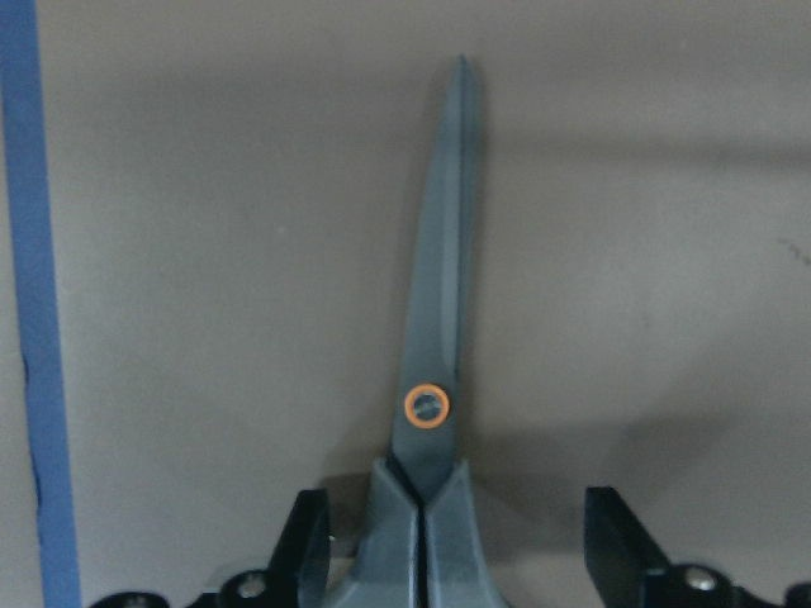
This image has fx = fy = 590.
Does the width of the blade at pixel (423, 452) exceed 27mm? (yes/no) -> no
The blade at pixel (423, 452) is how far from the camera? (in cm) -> 13.9
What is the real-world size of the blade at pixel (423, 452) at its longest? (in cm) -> 10.0
